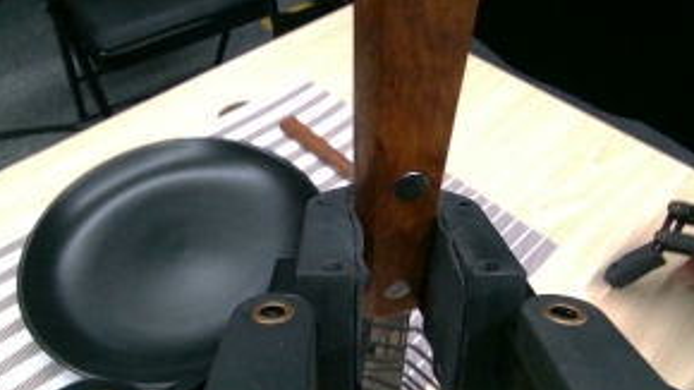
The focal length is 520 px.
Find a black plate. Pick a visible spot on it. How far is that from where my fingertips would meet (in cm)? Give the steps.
Where the fingertips would meet: pixel (391, 242), depth ≈ 11.4 cm
Black plate: pixel (159, 242), depth ≈ 38.1 cm
Forward = object depth - fingertip depth = 38.1 - 11.4 = 26.7 cm
Right of the fingertips ≈ -14.7 cm
Down from the fingertips ≈ 1.8 cm
Straight-line distance = sqrt(forward^2 + right^2 + down^2) = sqrt(26.7^2 + (-14.7)^2 + 1.8^2) = 30.5 cm
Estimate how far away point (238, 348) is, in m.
0.063
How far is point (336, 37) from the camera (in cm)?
58.7
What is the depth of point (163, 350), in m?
0.323
